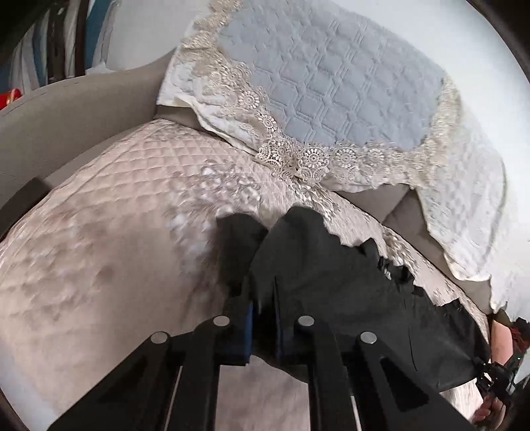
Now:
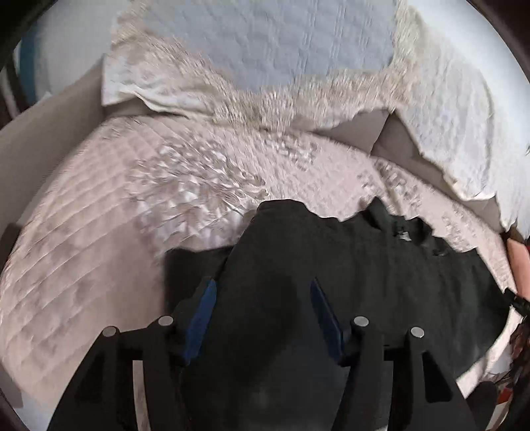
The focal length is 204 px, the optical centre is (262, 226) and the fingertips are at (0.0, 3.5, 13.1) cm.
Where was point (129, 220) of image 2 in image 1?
[165, 227]
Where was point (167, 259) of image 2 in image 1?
[196, 273]
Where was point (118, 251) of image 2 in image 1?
[149, 252]
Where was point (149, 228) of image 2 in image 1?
[183, 241]
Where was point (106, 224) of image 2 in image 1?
[141, 223]
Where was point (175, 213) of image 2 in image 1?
[208, 236]
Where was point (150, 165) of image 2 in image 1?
[192, 182]
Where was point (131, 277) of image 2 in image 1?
[158, 279]
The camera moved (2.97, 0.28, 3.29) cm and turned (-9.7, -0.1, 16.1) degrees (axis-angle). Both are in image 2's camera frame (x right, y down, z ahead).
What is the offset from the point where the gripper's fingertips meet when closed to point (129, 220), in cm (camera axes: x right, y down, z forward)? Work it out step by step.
In image 1: (165, 227)
Lens distortion: too large to triangulate
Estimated depth ≈ 18.3 cm
Right of the camera ≈ -14.1 cm
Down from the camera ≈ -0.6 cm
From the fingertips = (right, down, depth) - fingertips = (-14.1, -0.6, 18.3) - (0.0, 3.5, 13.1) = (-14.1, -4.1, 5.2) cm
If I closed now, would that point be between the fingertips? no
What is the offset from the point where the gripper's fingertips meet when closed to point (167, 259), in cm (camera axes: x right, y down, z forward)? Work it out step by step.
In image 1: (196, 273)
Lens distortion: too large to triangulate
Estimated depth ≈ 17.1 cm
Right of the camera ≈ -8.7 cm
Down from the camera ≈ 3.0 cm
From the fingertips = (right, down, depth) - fingertips = (-8.7, 3.0, 17.1) - (0.0, 3.5, 13.1) = (-8.7, -0.5, 4.0) cm
If I closed now, would that point be between the fingertips? no
